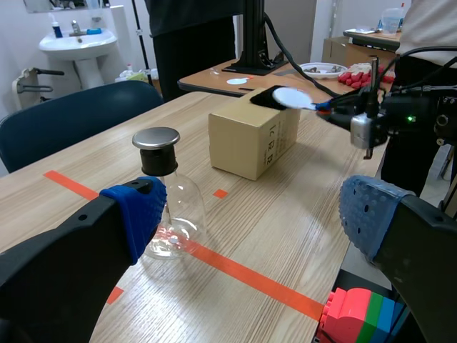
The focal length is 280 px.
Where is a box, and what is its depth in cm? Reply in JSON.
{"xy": [250, 133], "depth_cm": 44.1}
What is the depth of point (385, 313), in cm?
23.5
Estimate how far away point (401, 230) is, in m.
0.086
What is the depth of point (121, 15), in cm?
217.3
